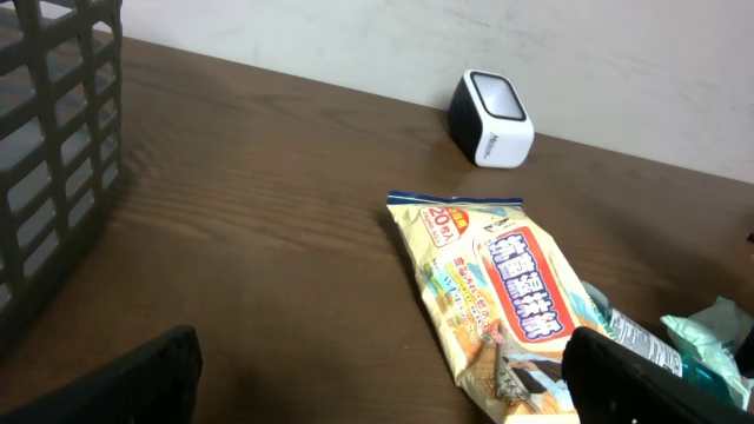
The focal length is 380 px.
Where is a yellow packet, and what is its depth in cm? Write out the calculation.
Location: (507, 299)
Endpoints: (434, 326), (572, 271)
Size in pixels = √((572 − 434)² + (326 − 271)²) = 149 px
Physical size ≈ 10.6 cm
Depth = focal length × physical size ÷ size in pixels = 380 × 10.6 ÷ 149 = 27.0 cm
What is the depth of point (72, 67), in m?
0.17
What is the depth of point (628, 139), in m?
0.69
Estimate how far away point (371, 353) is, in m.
0.26
